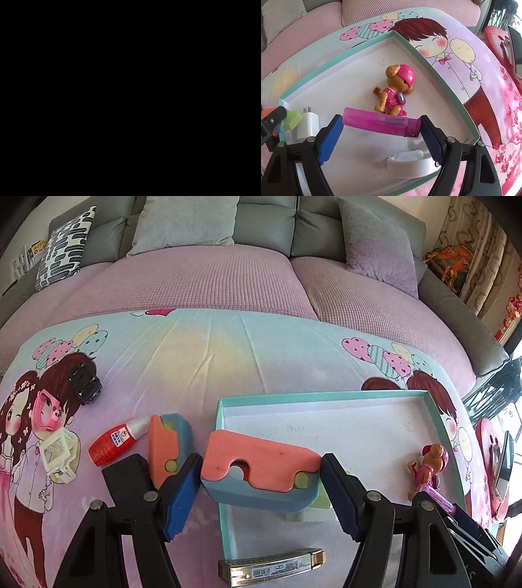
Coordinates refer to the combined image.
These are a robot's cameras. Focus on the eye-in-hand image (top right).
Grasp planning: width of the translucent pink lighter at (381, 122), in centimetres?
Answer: 1.9 centimetres
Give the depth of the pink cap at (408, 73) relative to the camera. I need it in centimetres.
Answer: 14.4 centimetres
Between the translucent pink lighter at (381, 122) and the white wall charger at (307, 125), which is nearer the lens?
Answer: The translucent pink lighter
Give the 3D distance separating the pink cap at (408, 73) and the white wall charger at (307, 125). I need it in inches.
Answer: 6.5 inches
